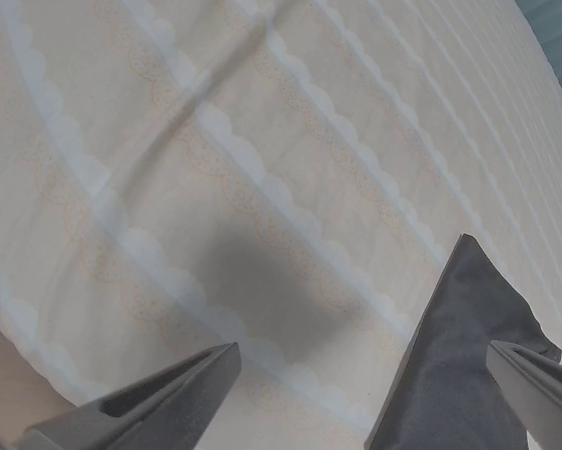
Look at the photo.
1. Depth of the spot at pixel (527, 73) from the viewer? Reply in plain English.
Depth: 42.2 cm.
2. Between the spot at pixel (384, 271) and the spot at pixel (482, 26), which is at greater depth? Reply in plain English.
I'd go with the spot at pixel (482, 26).
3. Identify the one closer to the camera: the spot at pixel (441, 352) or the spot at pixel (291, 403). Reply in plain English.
That's the spot at pixel (291, 403).
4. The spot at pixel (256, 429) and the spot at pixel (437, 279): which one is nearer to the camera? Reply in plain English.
Closer: the spot at pixel (256, 429)
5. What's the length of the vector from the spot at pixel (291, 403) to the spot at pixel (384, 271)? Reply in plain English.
~11.2 cm
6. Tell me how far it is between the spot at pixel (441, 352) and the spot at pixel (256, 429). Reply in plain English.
Close to 15.5 cm.
